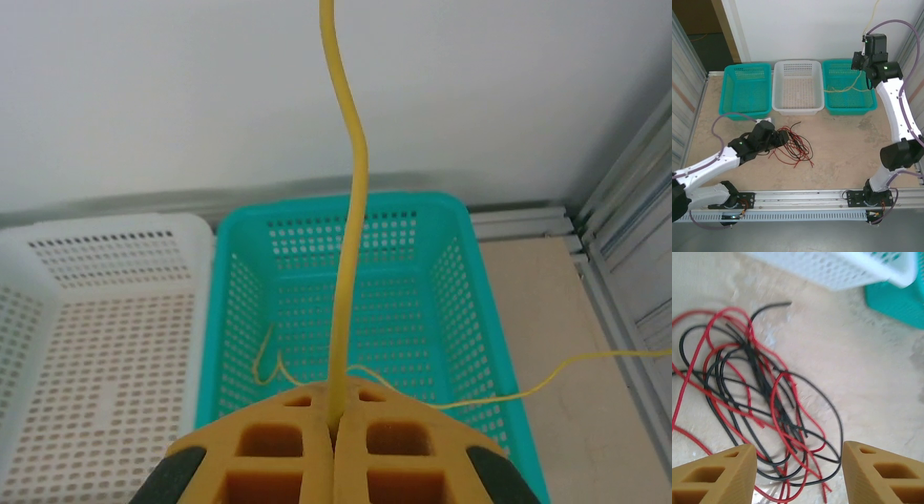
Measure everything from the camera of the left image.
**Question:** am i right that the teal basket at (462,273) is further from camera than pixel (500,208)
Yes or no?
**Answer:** No

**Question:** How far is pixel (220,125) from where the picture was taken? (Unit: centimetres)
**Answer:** About 46.6 centimetres

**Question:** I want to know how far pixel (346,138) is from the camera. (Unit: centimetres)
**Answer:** About 49.1 centimetres

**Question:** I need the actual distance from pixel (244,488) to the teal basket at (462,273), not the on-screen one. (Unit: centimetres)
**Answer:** About 38.0 centimetres

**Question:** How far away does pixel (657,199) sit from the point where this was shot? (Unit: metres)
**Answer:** About 0.462 metres

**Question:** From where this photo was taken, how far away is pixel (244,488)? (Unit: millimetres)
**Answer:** About 61 millimetres

